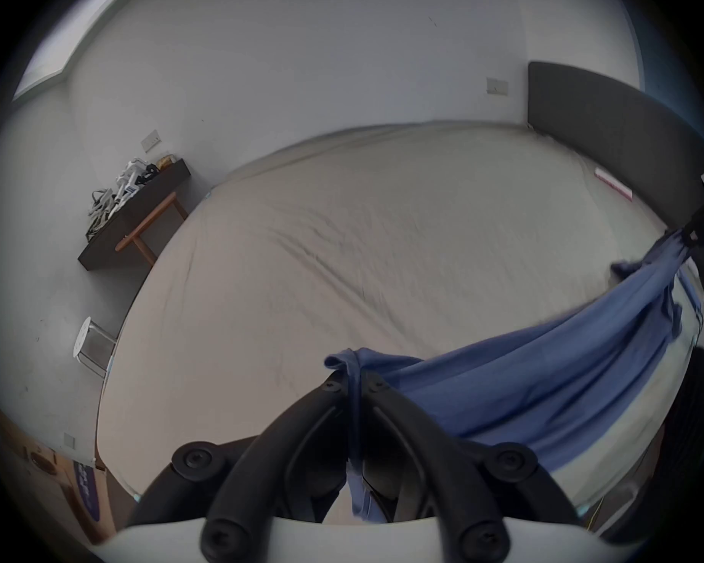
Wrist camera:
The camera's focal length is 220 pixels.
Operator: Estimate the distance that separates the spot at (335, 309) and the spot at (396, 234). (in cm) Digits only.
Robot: 18.0
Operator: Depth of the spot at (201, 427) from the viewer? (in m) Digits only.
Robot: 0.211
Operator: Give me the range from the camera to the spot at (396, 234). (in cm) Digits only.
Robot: 37.9
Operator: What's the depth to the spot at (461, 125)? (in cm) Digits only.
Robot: 86.1
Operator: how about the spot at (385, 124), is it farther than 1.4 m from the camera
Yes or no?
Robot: No.
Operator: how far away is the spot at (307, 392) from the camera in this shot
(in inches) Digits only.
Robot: 9.1
